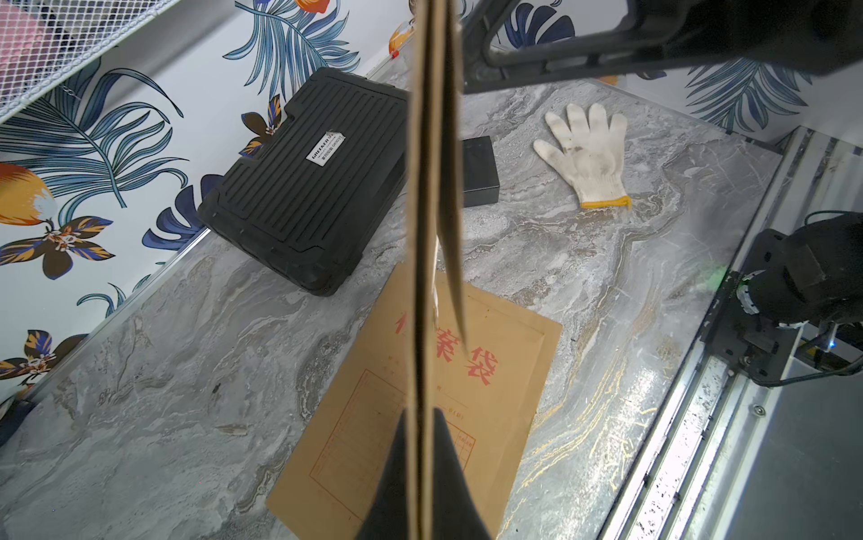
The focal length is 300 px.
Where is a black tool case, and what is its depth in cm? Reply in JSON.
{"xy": [298, 205], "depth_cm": 46.0}
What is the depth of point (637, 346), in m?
0.392
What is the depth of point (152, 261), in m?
0.548
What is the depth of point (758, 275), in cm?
37.0
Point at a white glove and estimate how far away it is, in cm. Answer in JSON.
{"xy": [589, 164], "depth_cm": 50.3}
